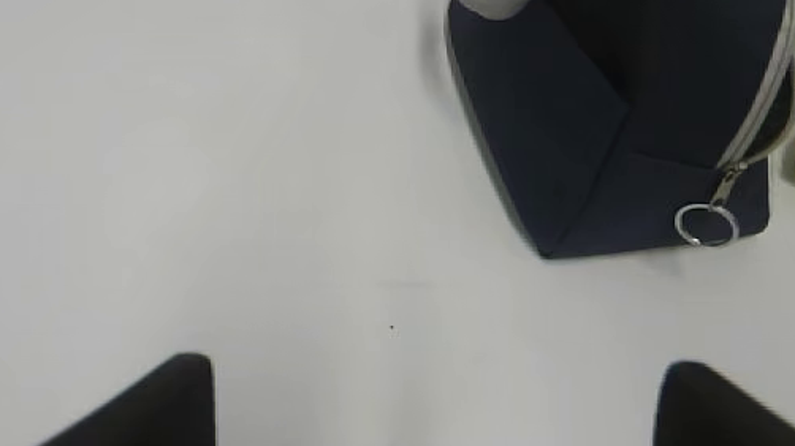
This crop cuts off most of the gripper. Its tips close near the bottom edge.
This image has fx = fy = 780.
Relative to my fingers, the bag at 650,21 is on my right.
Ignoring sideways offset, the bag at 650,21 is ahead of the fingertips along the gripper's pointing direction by 0.25 metres.
